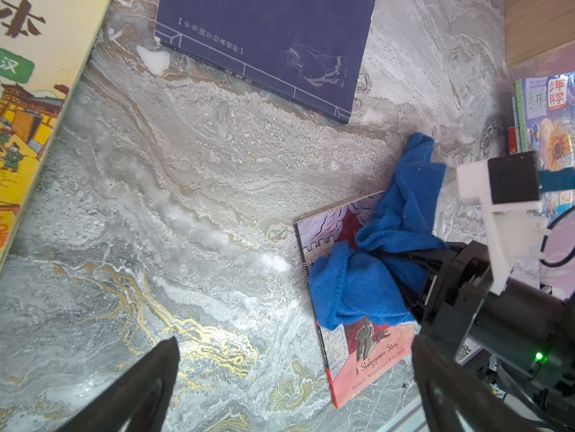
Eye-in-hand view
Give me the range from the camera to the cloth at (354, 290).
approx. 0.226 meters
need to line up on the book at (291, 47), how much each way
left 0.003 meters / up 0.114 meters
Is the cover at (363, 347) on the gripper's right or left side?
right
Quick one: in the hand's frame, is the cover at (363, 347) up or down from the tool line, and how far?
down 0.174 meters
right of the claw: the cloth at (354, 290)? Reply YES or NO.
YES
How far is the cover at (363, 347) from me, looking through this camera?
approx. 0.286 meters
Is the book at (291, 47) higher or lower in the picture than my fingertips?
higher
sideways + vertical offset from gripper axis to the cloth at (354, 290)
right 0.055 meters / down 0.075 meters
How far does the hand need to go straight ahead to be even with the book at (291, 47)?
approx. 0.202 meters
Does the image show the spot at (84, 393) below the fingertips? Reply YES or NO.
YES
